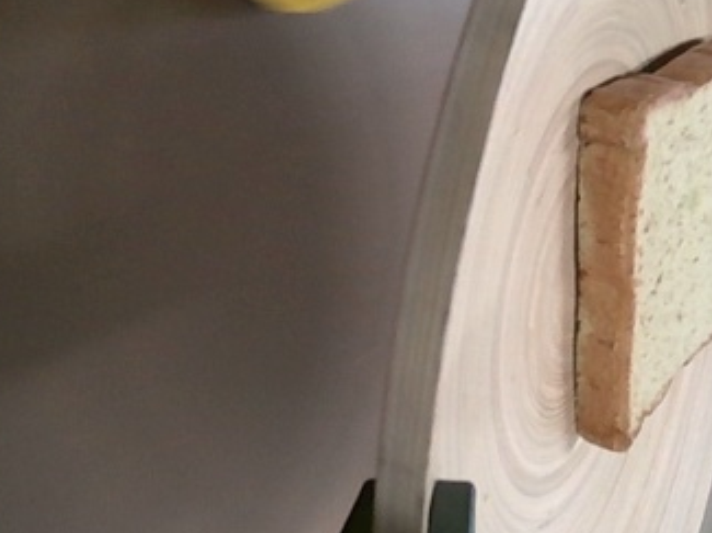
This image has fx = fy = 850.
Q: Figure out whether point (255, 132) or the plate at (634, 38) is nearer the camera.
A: the plate at (634, 38)
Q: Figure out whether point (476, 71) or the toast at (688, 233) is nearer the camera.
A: point (476, 71)
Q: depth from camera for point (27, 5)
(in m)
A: around 0.247 metres
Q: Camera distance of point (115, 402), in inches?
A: around 11.8 inches
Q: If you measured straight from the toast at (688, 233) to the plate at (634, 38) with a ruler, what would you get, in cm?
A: around 6.3 centimetres
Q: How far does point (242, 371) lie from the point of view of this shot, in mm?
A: around 344 millimetres
